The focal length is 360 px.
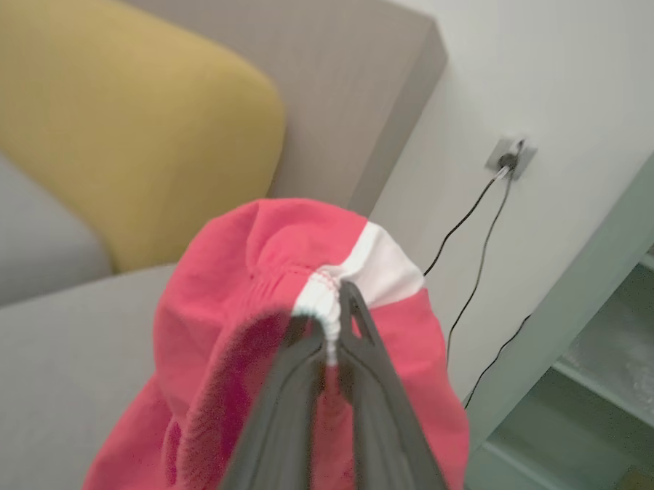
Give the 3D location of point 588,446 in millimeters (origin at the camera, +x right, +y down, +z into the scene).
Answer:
(698, 536, 888)

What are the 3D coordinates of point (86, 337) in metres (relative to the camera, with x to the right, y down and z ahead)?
(-0.277, 0.107, 0.401)

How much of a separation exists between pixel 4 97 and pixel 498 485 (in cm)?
129.9

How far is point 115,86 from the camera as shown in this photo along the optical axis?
55.4cm

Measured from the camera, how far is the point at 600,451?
87.9 cm

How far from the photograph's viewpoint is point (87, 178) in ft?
1.904

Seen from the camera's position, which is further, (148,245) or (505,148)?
(505,148)

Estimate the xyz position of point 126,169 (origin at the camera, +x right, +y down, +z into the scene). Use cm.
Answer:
(-31.7, -12.0, 56.8)

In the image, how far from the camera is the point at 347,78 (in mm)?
733

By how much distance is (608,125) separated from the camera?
79.7 centimetres

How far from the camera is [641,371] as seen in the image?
0.776 meters

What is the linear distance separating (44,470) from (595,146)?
108.1 cm

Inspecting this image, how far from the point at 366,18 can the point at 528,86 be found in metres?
0.418

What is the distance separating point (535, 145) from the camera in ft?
2.788

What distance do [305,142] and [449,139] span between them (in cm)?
37.8

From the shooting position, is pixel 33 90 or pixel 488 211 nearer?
pixel 33 90

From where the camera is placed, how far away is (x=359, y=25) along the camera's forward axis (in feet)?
2.324

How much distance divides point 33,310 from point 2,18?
1.848 feet

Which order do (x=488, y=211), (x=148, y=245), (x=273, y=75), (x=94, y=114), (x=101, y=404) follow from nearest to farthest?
(x=101, y=404), (x=94, y=114), (x=148, y=245), (x=273, y=75), (x=488, y=211)

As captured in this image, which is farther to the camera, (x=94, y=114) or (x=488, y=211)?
(x=488, y=211)

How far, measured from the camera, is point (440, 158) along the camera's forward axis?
3.027 ft

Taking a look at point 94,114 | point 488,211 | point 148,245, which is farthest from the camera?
point 488,211

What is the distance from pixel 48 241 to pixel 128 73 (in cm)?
30.1
